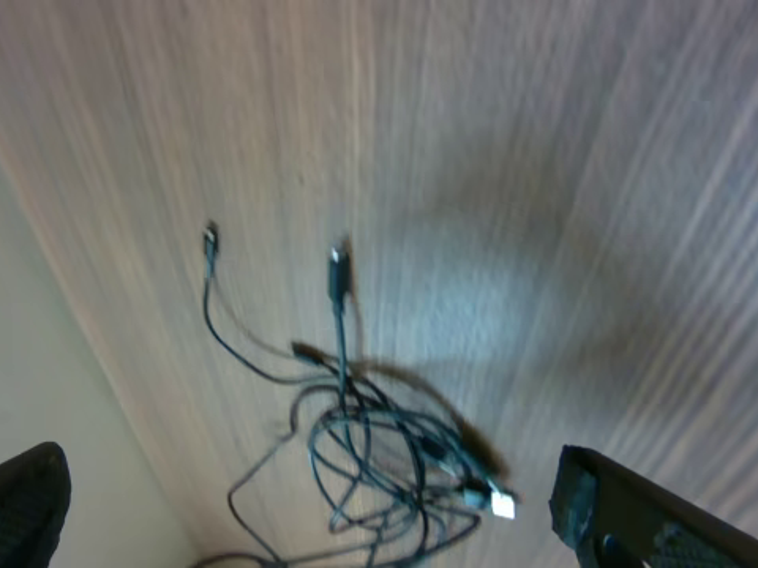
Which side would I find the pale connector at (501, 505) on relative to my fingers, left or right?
right
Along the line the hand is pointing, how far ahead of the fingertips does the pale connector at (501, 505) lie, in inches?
6.2 in
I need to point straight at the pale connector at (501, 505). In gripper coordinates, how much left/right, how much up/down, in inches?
right by 4.4 in, then down by 7.3 in
